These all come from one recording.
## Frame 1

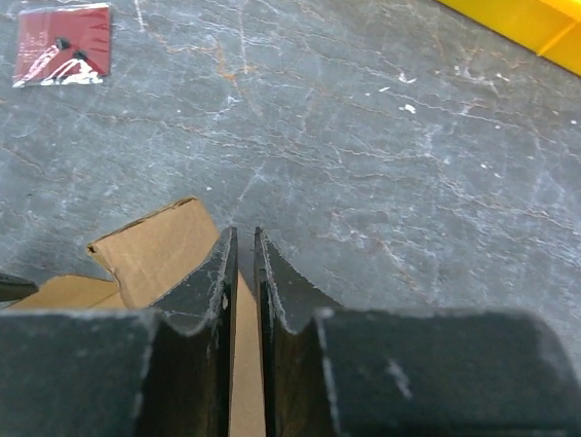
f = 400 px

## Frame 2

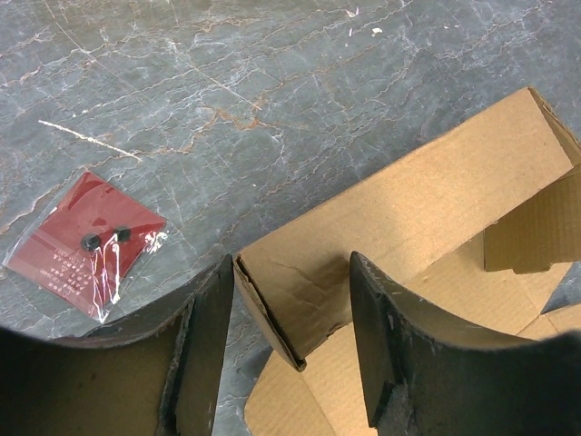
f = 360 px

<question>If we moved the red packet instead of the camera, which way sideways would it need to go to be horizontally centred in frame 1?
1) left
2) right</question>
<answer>2</answer>
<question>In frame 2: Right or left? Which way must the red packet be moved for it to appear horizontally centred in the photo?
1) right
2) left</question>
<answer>1</answer>
